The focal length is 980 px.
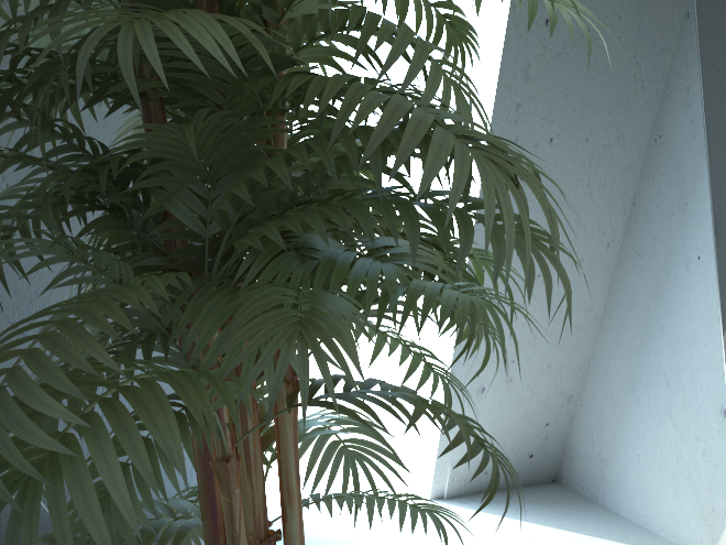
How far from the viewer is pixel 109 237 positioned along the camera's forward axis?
1298mm

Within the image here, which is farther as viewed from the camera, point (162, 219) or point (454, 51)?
point (454, 51)

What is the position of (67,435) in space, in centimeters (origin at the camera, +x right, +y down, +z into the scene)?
(-22, 12, 74)

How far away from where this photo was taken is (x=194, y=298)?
3.25 feet

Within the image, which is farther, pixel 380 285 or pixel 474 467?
pixel 474 467

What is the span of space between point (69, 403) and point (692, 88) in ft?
5.72

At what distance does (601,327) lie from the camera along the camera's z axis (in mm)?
2825

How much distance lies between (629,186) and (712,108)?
15.5 inches

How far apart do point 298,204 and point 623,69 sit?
61.4 inches

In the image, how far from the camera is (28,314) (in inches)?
92.3

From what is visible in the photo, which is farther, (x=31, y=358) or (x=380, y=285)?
(x=380, y=285)

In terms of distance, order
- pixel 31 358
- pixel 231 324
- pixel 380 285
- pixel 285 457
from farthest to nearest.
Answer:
1. pixel 285 457
2. pixel 380 285
3. pixel 231 324
4. pixel 31 358

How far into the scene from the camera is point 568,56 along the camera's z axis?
2.26 metres

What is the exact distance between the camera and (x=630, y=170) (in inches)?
98.9

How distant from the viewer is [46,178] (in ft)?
3.32

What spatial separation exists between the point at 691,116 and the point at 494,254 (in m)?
1.64

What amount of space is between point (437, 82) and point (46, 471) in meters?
0.48

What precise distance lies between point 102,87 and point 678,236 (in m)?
1.67

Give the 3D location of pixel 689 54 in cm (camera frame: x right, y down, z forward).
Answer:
(76, -51, 226)

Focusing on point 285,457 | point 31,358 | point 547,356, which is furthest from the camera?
point 547,356

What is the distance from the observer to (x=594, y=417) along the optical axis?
9.59 feet

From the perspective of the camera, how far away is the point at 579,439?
9.99ft

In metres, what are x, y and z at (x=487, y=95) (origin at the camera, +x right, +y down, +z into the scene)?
(0.30, -0.42, 2.32)
